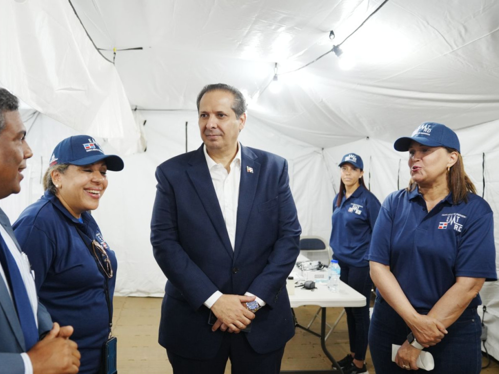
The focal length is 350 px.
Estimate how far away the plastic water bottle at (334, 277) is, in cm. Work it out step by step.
Endpoints: (334, 259), (333, 291)
Real size ≈ 27.9 cm
Size in the image = √((334 - 333)² + (291 - 259)²) = 32 px
Distance from the camera = focal length · real size / size in the image = 350 · 27.9 / 32 = 305.2 cm
